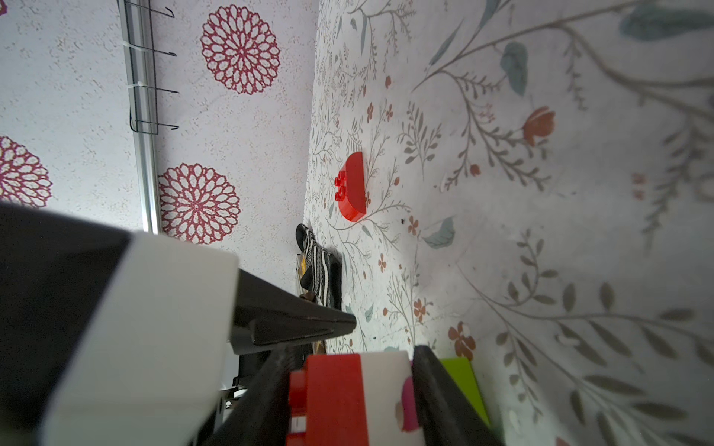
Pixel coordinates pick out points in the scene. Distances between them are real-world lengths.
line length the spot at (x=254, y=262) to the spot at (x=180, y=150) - 346mm
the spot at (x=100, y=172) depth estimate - 590mm
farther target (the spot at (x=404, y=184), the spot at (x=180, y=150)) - the spot at (x=180, y=150)
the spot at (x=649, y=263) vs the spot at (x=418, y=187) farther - the spot at (x=418, y=187)
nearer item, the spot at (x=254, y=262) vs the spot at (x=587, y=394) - the spot at (x=587, y=394)
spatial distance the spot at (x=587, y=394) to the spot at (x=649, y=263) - 41mm
